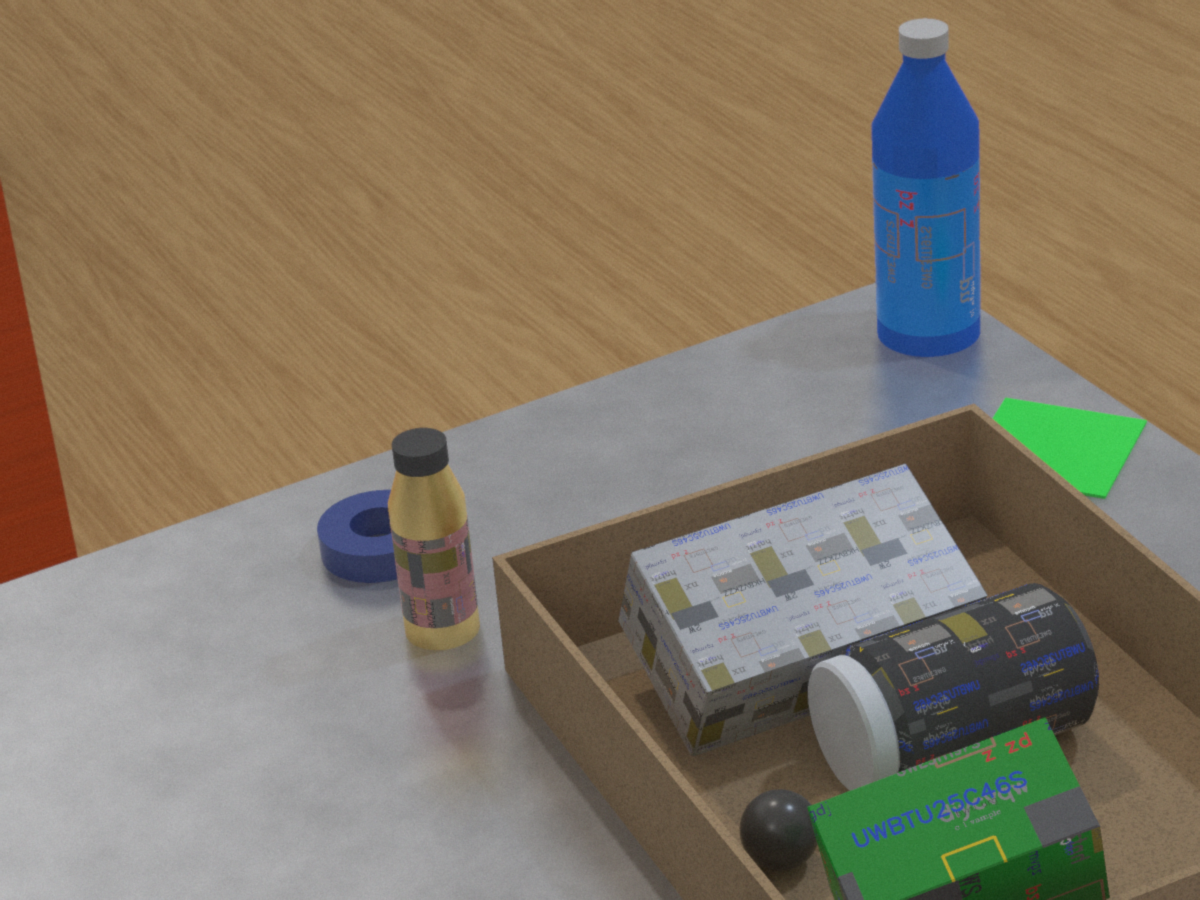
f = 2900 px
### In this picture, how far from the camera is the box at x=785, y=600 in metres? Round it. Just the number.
1.5

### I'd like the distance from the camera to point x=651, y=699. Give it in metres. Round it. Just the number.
1.6

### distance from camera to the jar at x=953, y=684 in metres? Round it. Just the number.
1.4

